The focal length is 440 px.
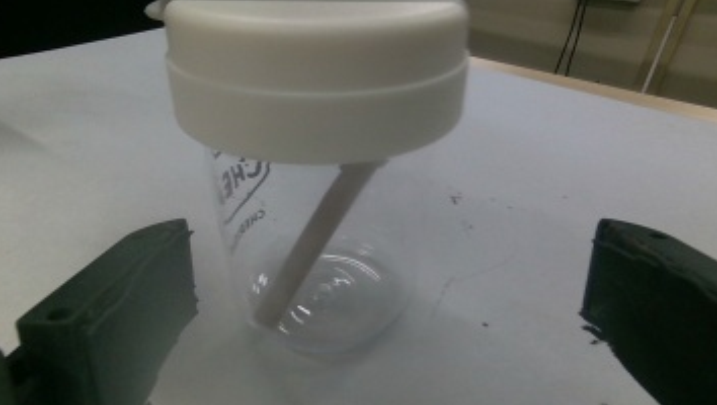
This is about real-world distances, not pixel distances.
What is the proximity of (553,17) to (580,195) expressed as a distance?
4.266 feet

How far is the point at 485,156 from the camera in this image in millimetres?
303

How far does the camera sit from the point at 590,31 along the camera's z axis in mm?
1317

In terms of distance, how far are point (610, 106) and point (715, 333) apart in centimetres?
37.1

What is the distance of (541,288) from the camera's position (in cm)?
19.8

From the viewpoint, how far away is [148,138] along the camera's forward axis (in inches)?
11.98

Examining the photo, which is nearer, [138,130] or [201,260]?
[201,260]

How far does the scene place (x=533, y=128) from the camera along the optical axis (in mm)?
344

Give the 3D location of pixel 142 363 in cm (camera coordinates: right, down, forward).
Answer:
(-3.3, 2.4, 6.6)

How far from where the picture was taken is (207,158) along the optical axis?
284 millimetres

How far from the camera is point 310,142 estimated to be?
0.316ft

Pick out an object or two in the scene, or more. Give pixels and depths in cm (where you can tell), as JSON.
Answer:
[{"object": "pale straw", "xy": [312, 244]}, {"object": "clear plastic cup", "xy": [312, 169]}, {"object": "broad white lid", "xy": [312, 61], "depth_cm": 8.8}]

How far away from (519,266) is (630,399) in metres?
0.071

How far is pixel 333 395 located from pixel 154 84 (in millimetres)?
342

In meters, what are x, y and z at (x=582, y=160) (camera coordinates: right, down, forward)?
(0.152, -0.028, 0.302)

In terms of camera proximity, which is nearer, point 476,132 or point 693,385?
point 693,385

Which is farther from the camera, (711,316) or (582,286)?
(582,286)

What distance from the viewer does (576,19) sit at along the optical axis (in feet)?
4.327
